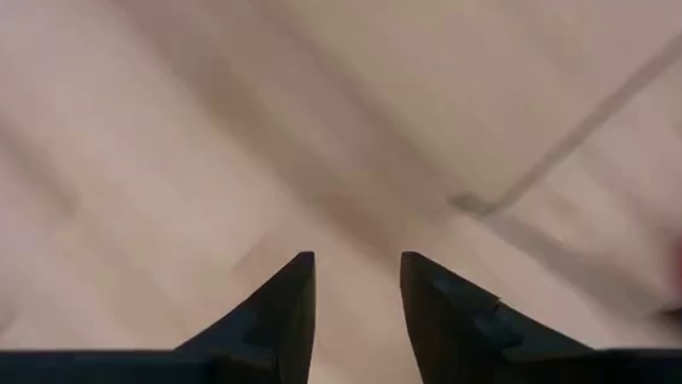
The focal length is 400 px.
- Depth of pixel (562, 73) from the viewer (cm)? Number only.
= 19.3
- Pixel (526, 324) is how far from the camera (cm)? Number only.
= 6.7
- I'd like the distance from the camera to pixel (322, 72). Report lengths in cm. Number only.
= 24.6
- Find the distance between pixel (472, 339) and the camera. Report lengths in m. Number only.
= 0.067
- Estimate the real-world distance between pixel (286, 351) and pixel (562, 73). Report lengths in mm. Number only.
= 189
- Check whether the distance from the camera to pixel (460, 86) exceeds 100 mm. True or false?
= True
